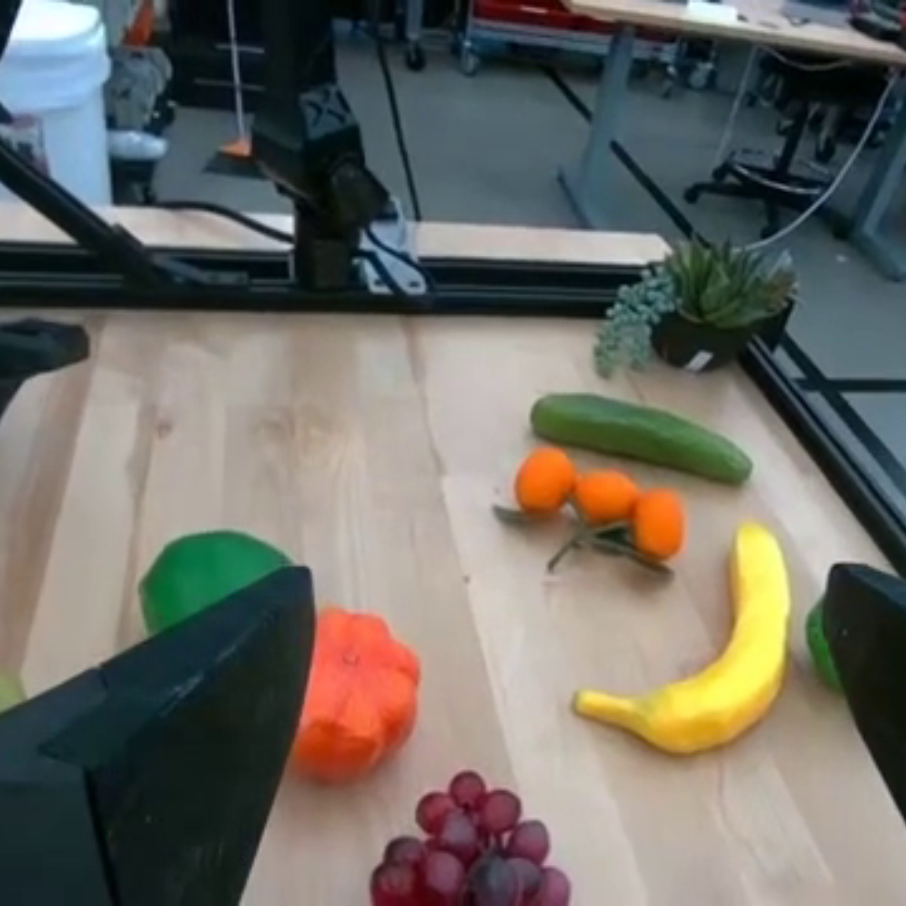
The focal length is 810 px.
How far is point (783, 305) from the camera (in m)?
0.679
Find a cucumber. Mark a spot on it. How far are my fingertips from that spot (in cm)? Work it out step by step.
Where the fingertips would meet: pixel (568, 595), depth ≈ 10.9 cm
Cucumber: pixel (577, 419), depth ≈ 58.4 cm
Forward = object depth - fingertip depth = 58.4 - 10.9 = 47.5 cm
Right of the fingertips ≈ 5.2 cm
Down from the fingertips ≈ -4.6 cm
Distance = √(forward² + right² + down²) = √(47.5² + 5.2² + (-4.6)²) = 48.0 cm
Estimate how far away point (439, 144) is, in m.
3.281
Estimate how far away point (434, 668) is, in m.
0.437
